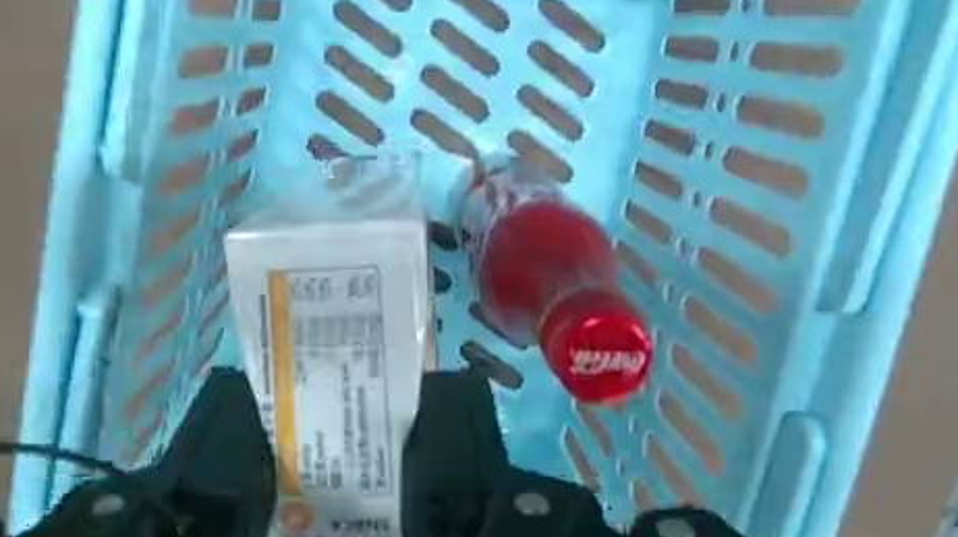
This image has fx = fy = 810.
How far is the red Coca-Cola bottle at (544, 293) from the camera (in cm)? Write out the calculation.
True size ≈ 4.8 cm
Opposite edges: (506, 336), (603, 231)
Size in pixels = sqrt((603 - 506)^2 + (336 - 231)^2) = 143 px
Depth = focal length * true size / size in pixels = 810 * 4.8 / 143 = 27.2 cm
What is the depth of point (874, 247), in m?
0.22
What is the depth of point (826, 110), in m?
0.24
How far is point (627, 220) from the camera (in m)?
0.37
